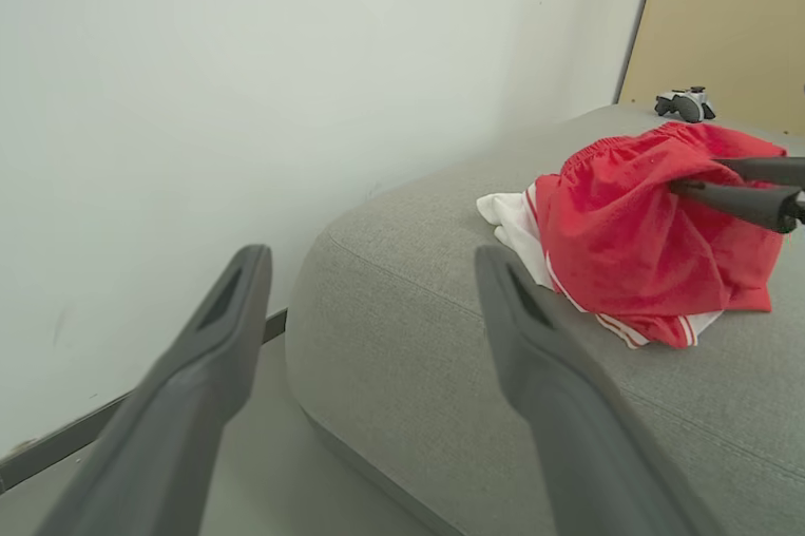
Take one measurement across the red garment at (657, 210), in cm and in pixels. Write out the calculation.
Real span ≈ 16.6 cm
Edges: (653, 340), (661, 126)
Span in pixels = √((661 - 653)² + (340 - 126)²) = 214 px
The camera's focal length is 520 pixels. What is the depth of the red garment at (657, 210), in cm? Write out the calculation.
Depth = focal length × real span / span in pixels = 520 × 16.6 / 214 = 40.3 cm
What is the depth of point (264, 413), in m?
0.753
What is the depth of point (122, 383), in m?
0.709
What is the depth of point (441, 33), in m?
1.020
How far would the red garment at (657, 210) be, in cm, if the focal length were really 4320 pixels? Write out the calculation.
Depth = focal length × real span / span in pixels = 4320 × 16.6 / 214 = 335.1 cm
